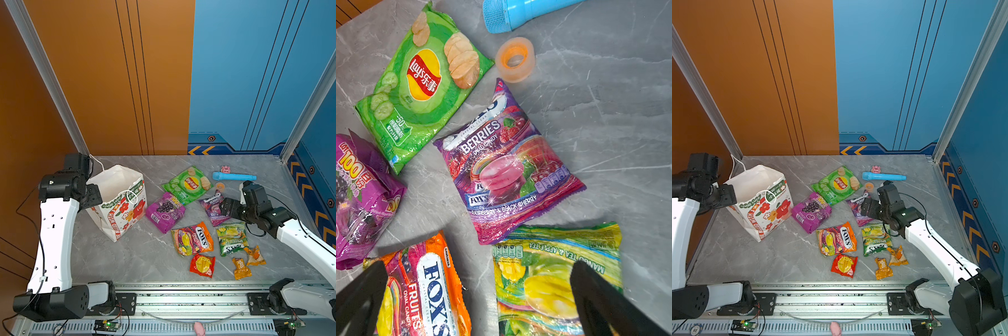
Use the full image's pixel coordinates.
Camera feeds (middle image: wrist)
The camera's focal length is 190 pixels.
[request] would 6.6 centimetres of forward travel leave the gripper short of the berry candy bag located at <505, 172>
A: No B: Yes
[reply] B: Yes
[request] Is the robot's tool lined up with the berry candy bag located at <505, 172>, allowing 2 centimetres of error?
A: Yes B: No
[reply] B: No
